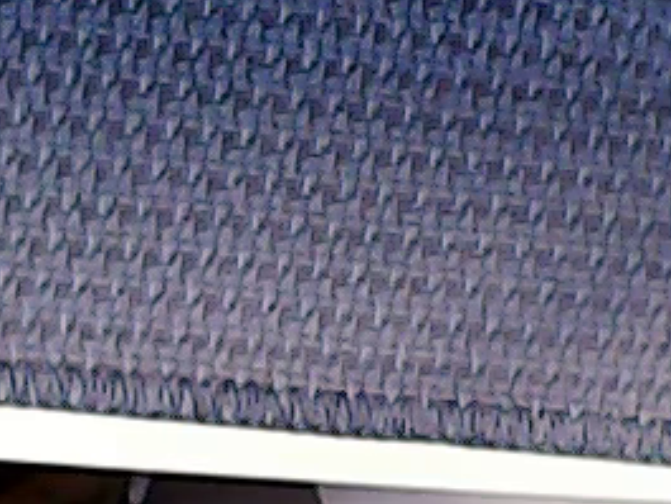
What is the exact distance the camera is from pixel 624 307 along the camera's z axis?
28.3cm

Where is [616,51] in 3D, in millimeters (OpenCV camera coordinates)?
(47, -33, 277)

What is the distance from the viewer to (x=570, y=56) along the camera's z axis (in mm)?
277

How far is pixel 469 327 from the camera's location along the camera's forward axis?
28.2 cm

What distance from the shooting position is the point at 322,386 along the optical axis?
282 millimetres

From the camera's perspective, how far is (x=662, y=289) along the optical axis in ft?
0.928

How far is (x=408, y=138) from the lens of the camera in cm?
27.8

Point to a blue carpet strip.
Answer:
(188, 143)

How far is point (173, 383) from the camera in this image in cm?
28.1

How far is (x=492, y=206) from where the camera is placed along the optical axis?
11.01 inches
